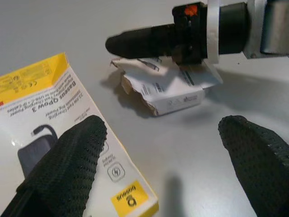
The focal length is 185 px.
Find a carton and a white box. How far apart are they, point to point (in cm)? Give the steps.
Carton: pixel (45, 95), depth ≈ 18.4 cm
White box: pixel (176, 90), depth ≈ 20.4 cm
Offset across the image ≈ 13.5 cm
Depth offset = 20.4 − 18.4 = 2.0 cm
Distance = √(offset across the image² + depth offset²) = √(13.5² + 2.0²) = 13.6 cm
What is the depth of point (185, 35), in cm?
17.4
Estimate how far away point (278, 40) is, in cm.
15.1
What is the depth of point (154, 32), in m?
0.185
